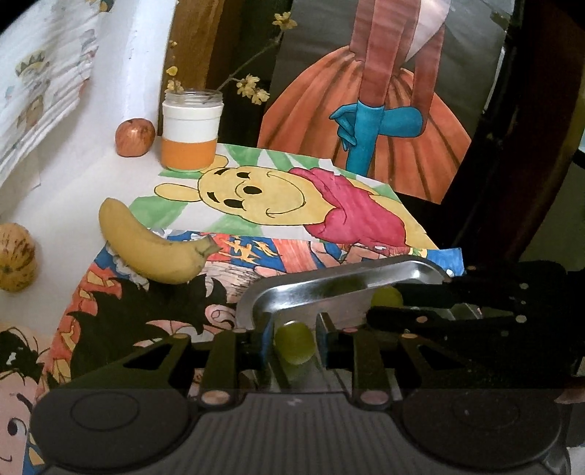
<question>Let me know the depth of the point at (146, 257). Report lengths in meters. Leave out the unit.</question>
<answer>0.170</answer>
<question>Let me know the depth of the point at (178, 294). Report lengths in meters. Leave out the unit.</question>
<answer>0.182</answer>
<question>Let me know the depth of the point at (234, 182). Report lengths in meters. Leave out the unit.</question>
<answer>0.342</answer>
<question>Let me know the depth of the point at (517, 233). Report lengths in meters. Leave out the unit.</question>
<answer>0.576</answer>
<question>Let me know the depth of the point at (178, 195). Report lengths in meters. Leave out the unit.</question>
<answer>0.287</answer>
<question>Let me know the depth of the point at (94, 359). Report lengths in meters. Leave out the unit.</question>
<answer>0.121</answer>
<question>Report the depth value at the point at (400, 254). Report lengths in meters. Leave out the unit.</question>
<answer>0.262</answer>
